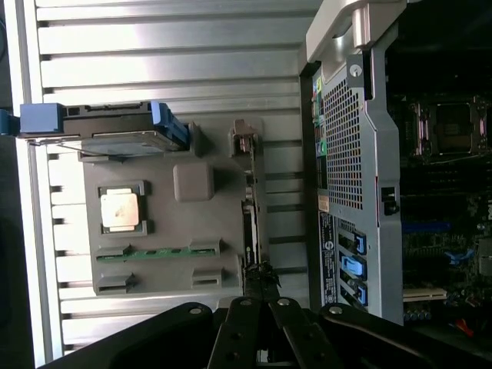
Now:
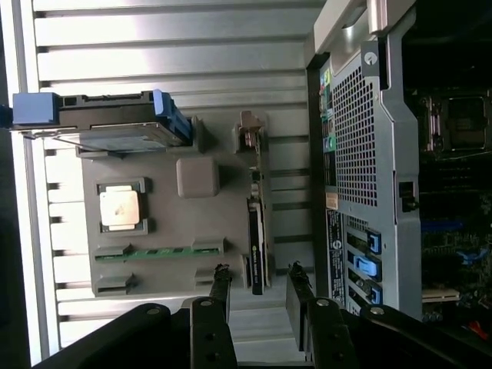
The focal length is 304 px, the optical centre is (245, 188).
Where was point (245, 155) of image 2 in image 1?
[241, 159]
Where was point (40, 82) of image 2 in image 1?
[43, 89]
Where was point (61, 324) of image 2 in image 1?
[63, 321]
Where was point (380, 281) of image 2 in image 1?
[366, 280]
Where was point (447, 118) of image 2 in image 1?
[435, 123]
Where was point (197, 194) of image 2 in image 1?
[193, 198]
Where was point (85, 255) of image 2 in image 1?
[87, 255]
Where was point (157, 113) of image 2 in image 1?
[155, 122]
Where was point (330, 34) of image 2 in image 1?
[321, 45]
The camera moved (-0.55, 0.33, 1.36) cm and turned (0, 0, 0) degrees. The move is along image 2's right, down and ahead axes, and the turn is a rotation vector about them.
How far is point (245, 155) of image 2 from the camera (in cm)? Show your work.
Same point in image 1: (241, 159)
Lens distortion: small
Corrected for the turn = (241, 159) rotated by (0, 0, 0) degrees = (241, 159)
Parallax in x = 241 − 245 = -4 px, too small to triangulate
Depth by eye ≈ 35.8 cm
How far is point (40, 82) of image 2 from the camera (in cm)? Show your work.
Same point in image 1: (43, 89)
Lens distortion: small
Corrected for the turn = (43, 89) rotated by (0, 0, 0) degrees = (43, 89)
Parallax in y = 89 − 82 = 7 px, too small to triangulate
Depth by eye ≈ 35.2 cm
